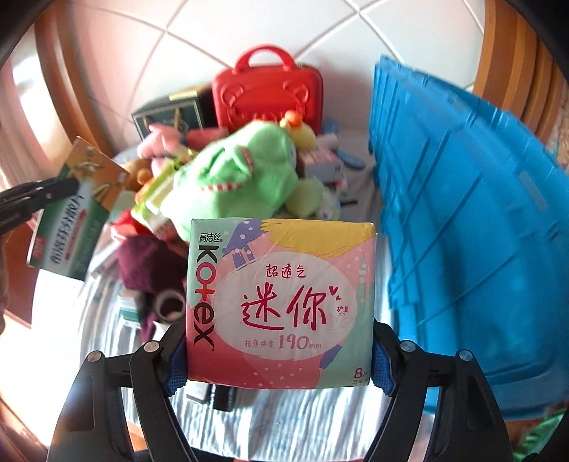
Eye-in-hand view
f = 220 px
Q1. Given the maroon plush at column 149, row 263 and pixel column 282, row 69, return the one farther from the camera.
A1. Pixel column 282, row 69 is more distant.

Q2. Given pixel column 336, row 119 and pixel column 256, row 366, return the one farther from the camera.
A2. Pixel column 336, row 119 is more distant.

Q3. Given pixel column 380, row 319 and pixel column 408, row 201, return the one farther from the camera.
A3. Pixel column 380, row 319 is more distant.

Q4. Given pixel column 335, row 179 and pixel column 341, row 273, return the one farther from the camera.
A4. Pixel column 335, row 179 is more distant.

